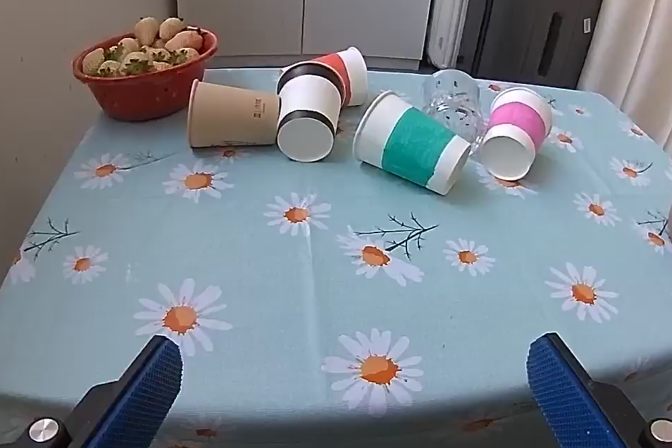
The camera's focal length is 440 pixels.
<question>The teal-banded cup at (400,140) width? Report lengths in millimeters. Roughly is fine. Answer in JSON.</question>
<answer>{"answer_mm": 60}</answer>
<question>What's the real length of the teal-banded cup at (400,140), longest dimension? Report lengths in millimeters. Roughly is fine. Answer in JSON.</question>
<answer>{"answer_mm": 100}</answer>
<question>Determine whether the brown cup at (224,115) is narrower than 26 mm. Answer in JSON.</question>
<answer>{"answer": false}</answer>
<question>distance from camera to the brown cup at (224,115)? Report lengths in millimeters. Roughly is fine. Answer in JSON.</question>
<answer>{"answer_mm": 396}</answer>
